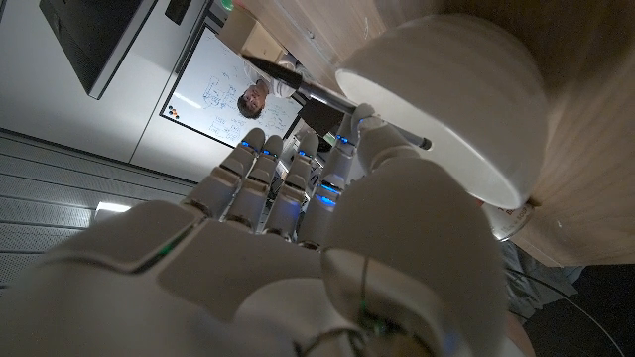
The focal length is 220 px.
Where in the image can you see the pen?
(416,139)

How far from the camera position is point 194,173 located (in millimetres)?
2569

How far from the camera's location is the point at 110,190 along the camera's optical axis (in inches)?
72.15

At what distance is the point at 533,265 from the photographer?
101.1 cm

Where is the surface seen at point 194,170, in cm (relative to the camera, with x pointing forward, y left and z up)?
(254.8, 137.0, 14.7)

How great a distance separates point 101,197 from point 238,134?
1.210 m

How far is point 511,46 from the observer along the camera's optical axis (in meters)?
0.103

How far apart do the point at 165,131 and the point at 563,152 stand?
2626mm

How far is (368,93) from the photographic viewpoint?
18.2cm

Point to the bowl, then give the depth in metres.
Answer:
(451, 109), 0.091 metres

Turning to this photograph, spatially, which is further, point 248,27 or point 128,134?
point 128,134

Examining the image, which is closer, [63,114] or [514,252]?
[514,252]

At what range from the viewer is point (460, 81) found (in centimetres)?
9.3

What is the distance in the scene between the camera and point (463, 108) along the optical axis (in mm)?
91

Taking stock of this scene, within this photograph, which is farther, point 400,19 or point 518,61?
point 400,19

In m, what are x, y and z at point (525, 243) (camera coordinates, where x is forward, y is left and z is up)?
(0.588, -0.567, -0.148)

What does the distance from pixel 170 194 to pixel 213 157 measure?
58.7 cm

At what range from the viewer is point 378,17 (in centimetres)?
18.8

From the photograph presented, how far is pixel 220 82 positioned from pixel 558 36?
220.8cm
